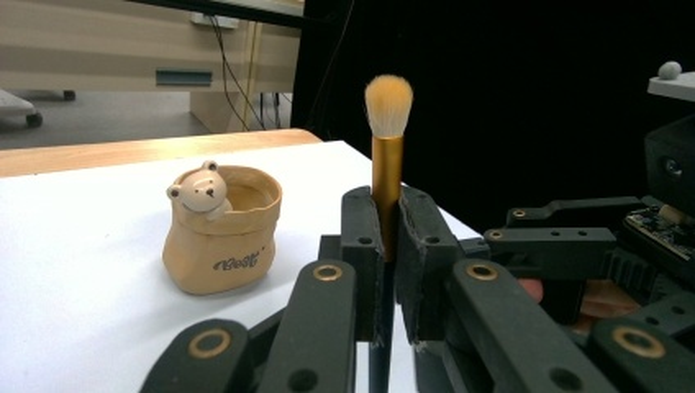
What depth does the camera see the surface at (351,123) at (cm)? 139.1 cm
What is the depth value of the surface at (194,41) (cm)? 133.1 cm
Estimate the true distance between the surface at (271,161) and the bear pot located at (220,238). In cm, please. 24.8 cm
